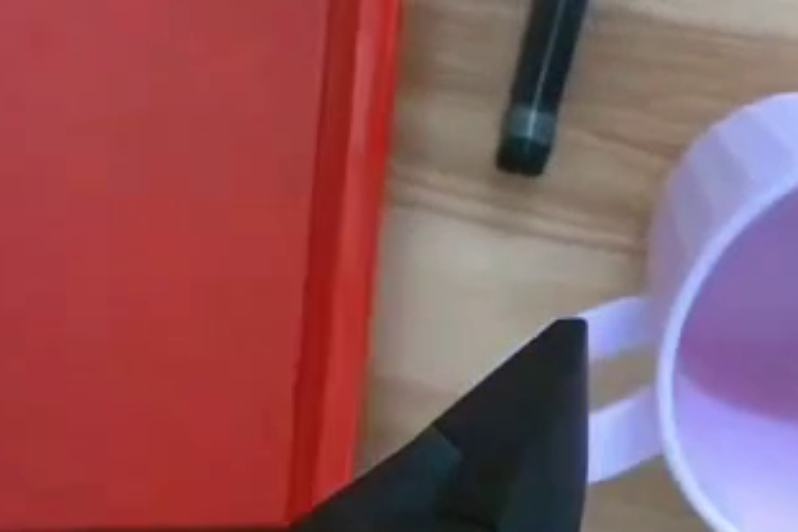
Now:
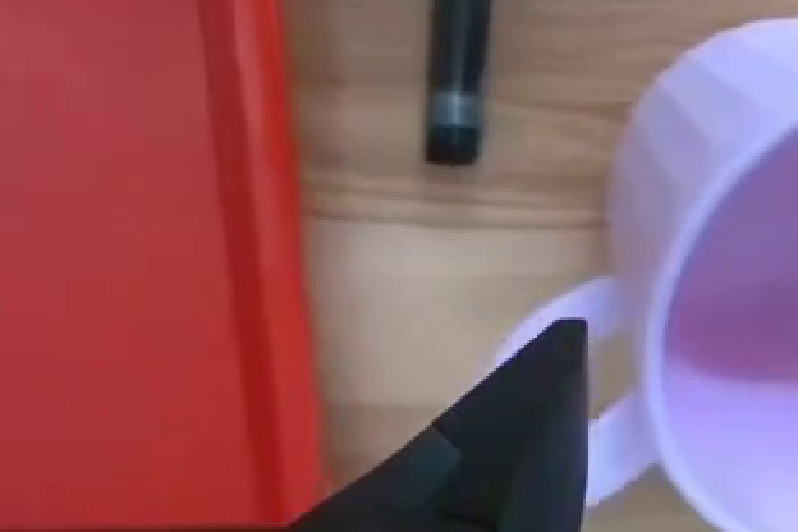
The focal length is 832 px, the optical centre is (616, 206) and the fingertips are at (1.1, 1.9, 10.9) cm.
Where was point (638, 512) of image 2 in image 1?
[655, 529]
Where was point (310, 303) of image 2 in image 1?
[373, 281]
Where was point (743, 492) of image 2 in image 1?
[751, 510]
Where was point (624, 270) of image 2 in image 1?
[653, 290]
